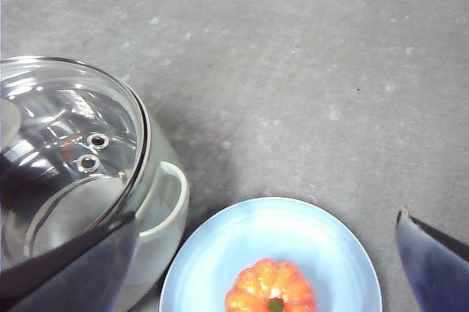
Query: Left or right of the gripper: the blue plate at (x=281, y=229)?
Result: Right
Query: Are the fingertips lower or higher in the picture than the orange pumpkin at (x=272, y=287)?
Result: Higher
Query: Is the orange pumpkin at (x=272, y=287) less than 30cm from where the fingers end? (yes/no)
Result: Yes
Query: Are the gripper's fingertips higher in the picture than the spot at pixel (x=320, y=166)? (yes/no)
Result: No
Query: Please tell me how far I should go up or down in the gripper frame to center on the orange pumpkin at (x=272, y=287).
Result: Down by 14.4cm
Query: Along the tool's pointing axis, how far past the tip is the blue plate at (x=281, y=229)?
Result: 21.7cm
